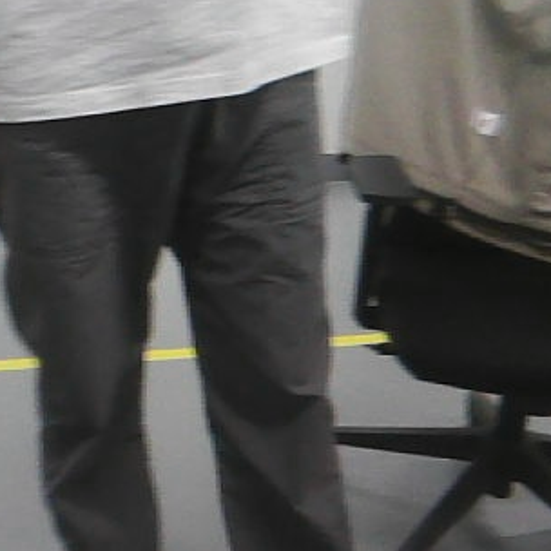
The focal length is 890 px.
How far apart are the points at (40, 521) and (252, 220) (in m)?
0.881
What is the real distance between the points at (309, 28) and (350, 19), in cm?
6.5
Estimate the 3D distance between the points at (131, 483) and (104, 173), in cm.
43.5
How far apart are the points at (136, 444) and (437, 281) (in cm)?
56.7
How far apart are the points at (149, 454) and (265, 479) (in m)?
0.172
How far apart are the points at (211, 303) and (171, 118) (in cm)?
22.8
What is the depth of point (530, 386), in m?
1.152
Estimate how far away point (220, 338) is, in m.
1.002
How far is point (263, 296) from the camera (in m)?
0.934
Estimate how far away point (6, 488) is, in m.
1.672
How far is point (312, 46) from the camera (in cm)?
86.9
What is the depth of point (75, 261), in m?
0.892
